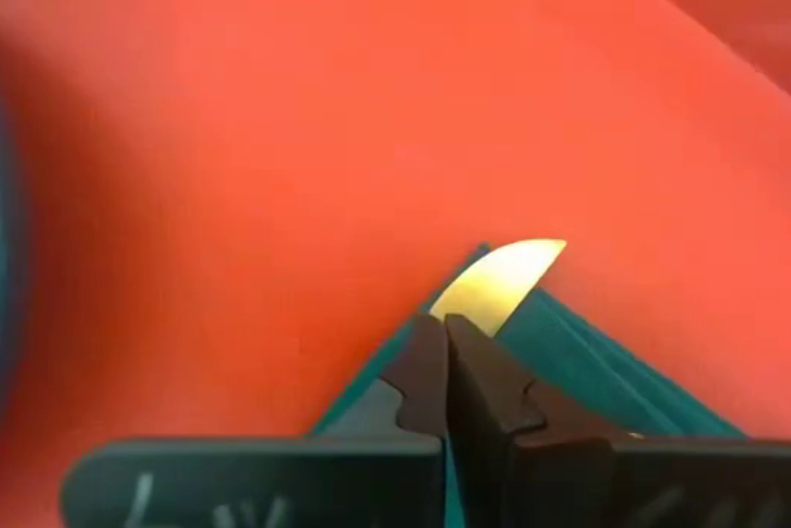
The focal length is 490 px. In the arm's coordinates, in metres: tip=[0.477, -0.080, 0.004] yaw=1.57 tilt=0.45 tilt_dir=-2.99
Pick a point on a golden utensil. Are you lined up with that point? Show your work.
Golden utensil: pixel (503, 279)
Where the gripper would land: (440, 350)
Offset right in the image ~ 0.014 m
Offset up in the image ~ 0.018 m
Image right, in the arm's axes = (cos(yaw), sin(yaw)) = (cos(1.57), sin(1.57)) = (0.001, 1.000)
Image up, in the arm's axes = (-sin(yaw), cos(yaw)) = (-1.000, 0.001)
Move = offset right * image right + offset up * image up = 0.014 * (0.001, 1.000) + 0.018 * (-1.000, 0.001) = (-0.018, 0.014) m
Target = tip + move = (0.477, -0.080) + (-0.018, 0.014) = (0.459, -0.066) m
Length of the move = sqrt((-0.018)**2 + 0.014**2) = 0.023 m
Lined up (within 0.02 m)? 0.023 >= 0.02, so no
